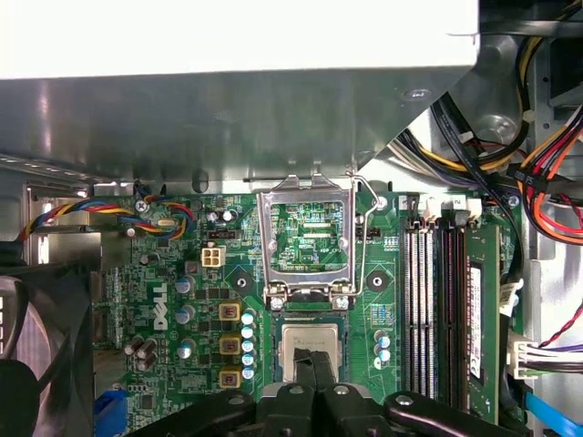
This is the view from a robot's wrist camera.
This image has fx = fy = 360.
The camera is separated from the upright memory module at (475,314) by 18 centimetres.
The camera is separated from the green circuit board at (157,307) by 20 centimetres.
The camera is separated from pixel (450,160) by 19 centimetres.
The camera is separated from pixel (100,236) by 18 centimetres.
